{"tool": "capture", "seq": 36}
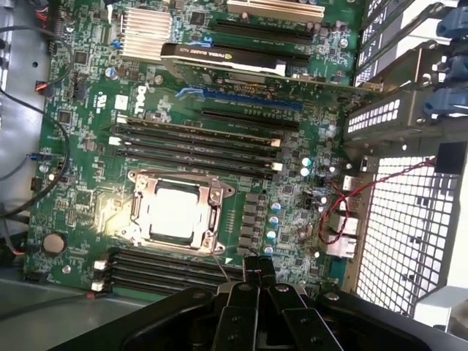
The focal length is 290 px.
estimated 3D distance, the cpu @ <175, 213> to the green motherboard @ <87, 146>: 11 centimeters.
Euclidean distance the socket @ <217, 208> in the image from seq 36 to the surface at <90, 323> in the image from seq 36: 14 centimeters.
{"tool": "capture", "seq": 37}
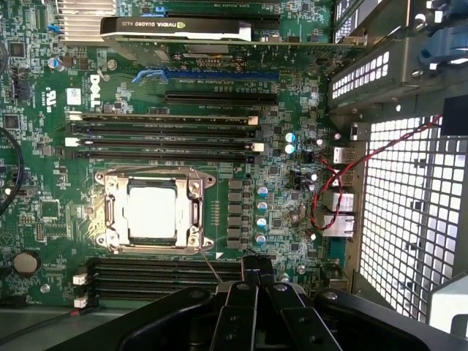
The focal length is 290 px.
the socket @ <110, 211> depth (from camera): 24 centimeters.
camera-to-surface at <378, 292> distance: 19 centimeters.
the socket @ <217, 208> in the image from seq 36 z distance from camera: 27 centimeters.
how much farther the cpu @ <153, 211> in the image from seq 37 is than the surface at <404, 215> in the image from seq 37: 8 centimeters.
